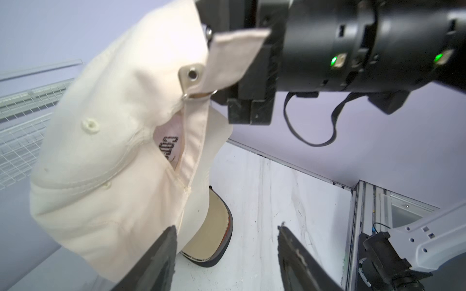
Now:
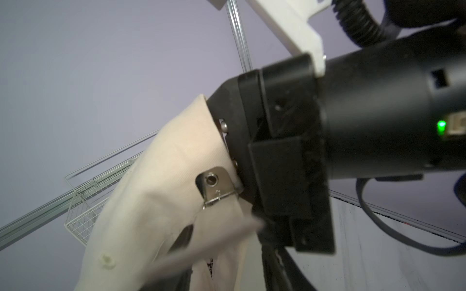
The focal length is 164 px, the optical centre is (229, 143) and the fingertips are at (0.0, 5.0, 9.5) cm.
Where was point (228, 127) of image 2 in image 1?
[212, 33]
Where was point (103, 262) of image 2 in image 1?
[86, 127]
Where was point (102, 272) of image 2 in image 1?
[83, 136]
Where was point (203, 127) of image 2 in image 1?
[192, 26]
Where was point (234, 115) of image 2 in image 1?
[221, 23]
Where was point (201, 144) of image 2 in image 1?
[188, 40]
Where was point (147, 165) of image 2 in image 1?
[136, 44]
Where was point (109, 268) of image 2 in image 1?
[92, 133]
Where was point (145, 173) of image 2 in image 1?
[135, 50]
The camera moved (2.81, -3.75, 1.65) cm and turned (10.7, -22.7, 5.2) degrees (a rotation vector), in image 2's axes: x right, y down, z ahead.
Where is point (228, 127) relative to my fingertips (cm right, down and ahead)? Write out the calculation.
In image 1: (212, 33)
Lens distortion: small, but non-square pixels can throw off triangulation
Depth by eye ≈ 8.3 cm
Right of the camera = (x - centre x) * depth / focal length = (228 - 229) * 8.3 / 164 = -0.1 cm
Down from the camera = (y - centre y) * depth / focal length = (127 - 143) * 8.3 / 164 = -0.8 cm
From the fingertips = (right, down, depth) - fingertips = (-0.1, -0.8, 8.3) - (0.0, 5.0, 9.5) = (-0.1, -5.8, -1.2) cm
Would closing now pinch that exact spot? no
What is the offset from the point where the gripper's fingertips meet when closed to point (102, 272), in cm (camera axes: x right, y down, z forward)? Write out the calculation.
In image 1: (83, 136)
Lens distortion: small, but non-square pixels can throw off triangulation
Depth by eye ≈ 7.9 cm
Right of the camera ≈ -6.2 cm
Down from the camera ≈ 5.9 cm
From the fingertips = (right, down, depth) - fingertips = (-6.2, 5.9, 7.9) - (0.0, 5.0, 9.5) = (-6.2, 0.9, -1.6) cm
Would closing now pinch that exact spot? no
